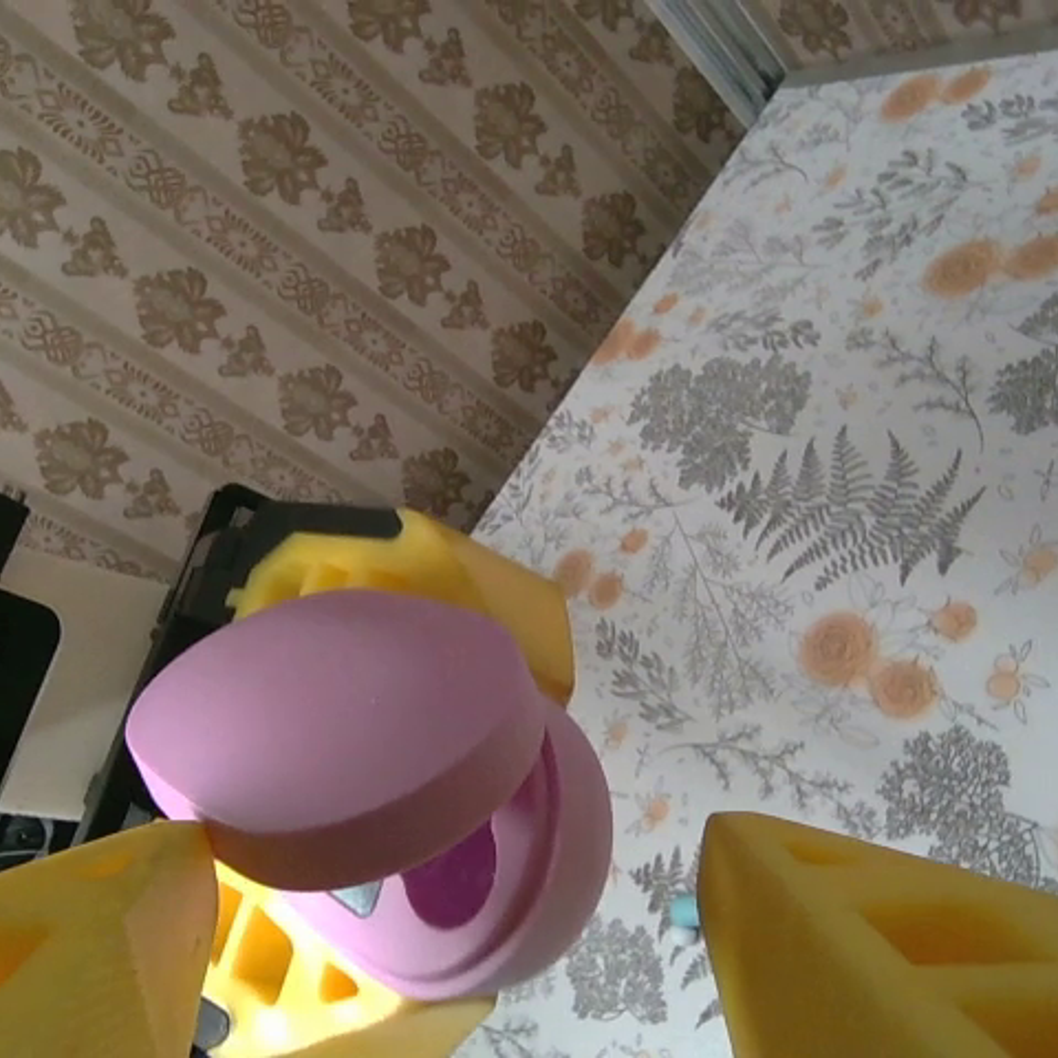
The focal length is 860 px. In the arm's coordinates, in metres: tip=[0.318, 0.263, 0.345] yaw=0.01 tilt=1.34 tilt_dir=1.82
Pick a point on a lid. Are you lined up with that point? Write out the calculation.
Lid: pixel (331, 728)
Spot straight below the gripper: (458, 856)
Gap right in the image ≈ -0.004 m
Gap up in the image ≈ 0.011 m
Image right, in the arm's axes = (cos(yaw), sin(yaw)) = (cos(0.01), sin(0.01)) = (1.000, 0.010)
Image up, in the arm's axes = (-sin(yaw), cos(yaw)) = (-0.010, 1.000)
Move = gap right · image right + gap up · image up = -0.004 · (1.000, 0.010) + 0.011 · (-0.010, 1.000) = (-0.004, 0.011) m
New position = tip + move = (0.318, 0.263) + (-0.004, 0.011) = (0.314, 0.274) m
Distance to move = √((-0.004)² + 0.011²) = 0.012 m
Lined up (within 0.02 m)? 0.012 < 0.02, so yes
